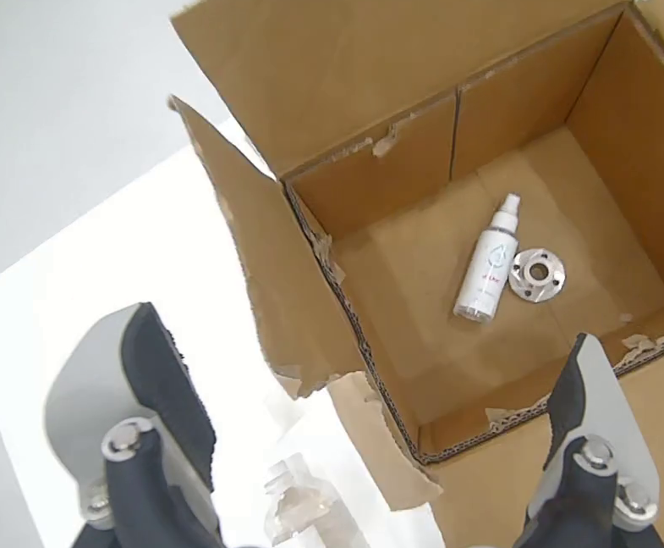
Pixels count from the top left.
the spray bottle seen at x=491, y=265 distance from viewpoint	39 cm
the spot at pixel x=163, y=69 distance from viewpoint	136 cm
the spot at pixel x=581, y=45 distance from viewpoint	31 cm
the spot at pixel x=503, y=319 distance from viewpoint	41 cm
